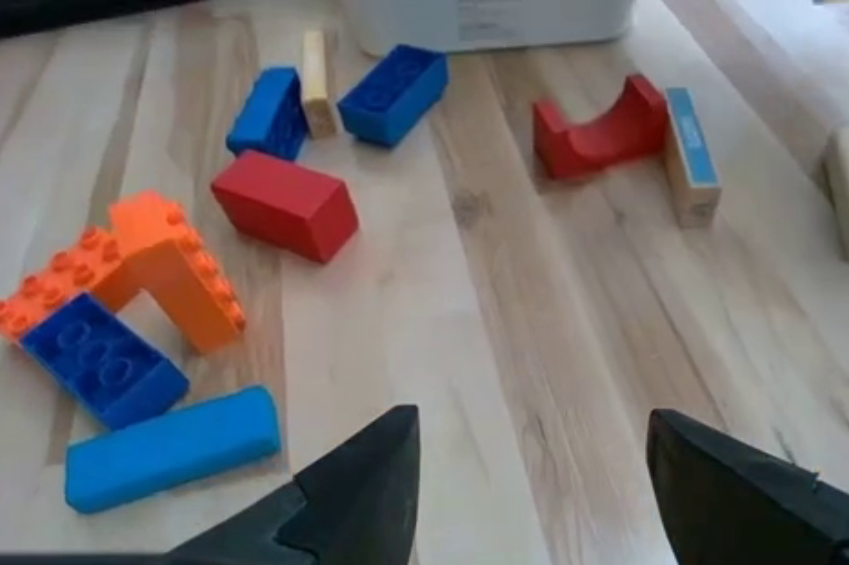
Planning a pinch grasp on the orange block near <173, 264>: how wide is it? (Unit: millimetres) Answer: 26 millimetres
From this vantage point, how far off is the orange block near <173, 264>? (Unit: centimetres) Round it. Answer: 22 centimetres
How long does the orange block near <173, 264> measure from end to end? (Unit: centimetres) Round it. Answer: 7 centimetres
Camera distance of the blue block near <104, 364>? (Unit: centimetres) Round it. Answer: 23 centimetres
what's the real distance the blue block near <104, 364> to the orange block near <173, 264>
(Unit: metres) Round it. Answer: 0.05 metres
